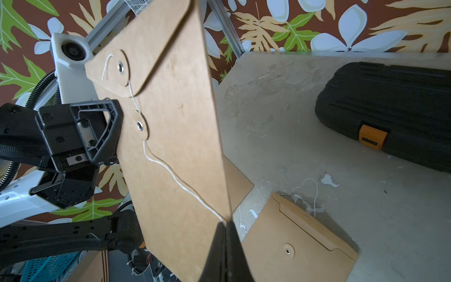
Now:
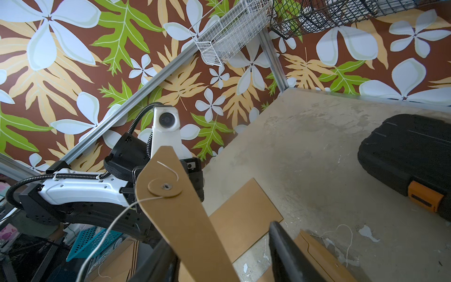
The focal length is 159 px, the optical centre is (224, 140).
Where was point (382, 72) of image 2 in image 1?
[330, 23]
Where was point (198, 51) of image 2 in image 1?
[130, 11]
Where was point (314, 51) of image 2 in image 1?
[265, 6]
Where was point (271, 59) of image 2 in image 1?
[222, 20]
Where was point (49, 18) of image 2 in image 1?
out of view
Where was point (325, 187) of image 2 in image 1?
[289, 146]
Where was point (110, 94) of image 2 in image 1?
[11, 80]
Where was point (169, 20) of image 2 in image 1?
out of view
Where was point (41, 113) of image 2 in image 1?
out of view
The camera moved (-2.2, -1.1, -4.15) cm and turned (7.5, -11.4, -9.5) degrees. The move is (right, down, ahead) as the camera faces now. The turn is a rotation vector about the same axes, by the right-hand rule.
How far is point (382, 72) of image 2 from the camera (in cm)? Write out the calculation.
Same point in image 1: (330, 23)
Lens distortion: small, but non-square pixels can throw off triangulation
Depth by eye ≈ 45.9 cm
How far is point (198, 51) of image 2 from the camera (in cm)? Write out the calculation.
Same point in image 1: (130, 11)
Lens distortion: small, but non-square pixels can throw off triangulation
Depth by eye ≈ 65.4 cm
